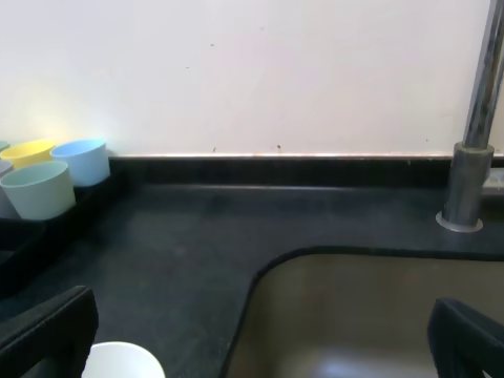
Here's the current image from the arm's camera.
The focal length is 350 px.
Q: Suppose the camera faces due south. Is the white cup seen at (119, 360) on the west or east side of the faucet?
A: East
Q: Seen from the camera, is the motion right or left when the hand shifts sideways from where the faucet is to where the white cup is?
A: Left
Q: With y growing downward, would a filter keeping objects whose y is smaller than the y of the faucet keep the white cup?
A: No
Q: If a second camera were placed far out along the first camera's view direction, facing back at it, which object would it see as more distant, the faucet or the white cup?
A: The white cup
